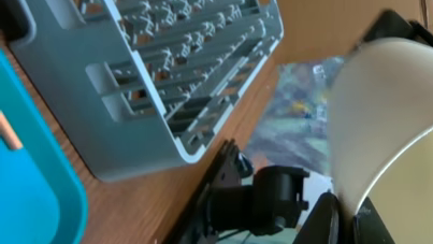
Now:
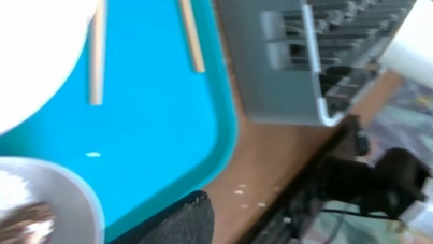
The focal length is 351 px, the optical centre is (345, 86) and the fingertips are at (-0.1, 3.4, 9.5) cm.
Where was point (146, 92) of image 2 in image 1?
out of view
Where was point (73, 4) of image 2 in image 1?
out of view
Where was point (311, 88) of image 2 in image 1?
[163, 131]
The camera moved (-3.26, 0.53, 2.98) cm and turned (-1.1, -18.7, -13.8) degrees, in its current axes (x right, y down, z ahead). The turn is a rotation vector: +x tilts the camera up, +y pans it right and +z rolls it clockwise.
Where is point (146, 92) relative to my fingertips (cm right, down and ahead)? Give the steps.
Match in image 1: out of view, so can't triangulate
Depth by eye ≈ 29.0 cm
Right of the camera ≈ -16.6 cm
Down from the camera ≈ 0.6 cm
Offset = (right, down, depth) - fingertips = (-16.6, 0.6, 29.0) - (-0.1, 3.4, 9.5) = (-16.5, -2.8, 19.5) cm
Would the fingertips close on that exact spot? no
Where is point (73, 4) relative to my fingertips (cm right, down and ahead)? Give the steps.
Match in image 1: out of view, so can't triangulate
Depth by eye ≈ 20.9 cm
Right of the camera ≈ -16.4 cm
Down from the camera ≈ -4.9 cm
Offset = (right, down, depth) - fingertips = (-16.4, -4.9, 20.9) - (-0.1, 3.4, 9.5) = (-16.3, -8.3, 11.4) cm
Would the fingertips close on that exact spot? no
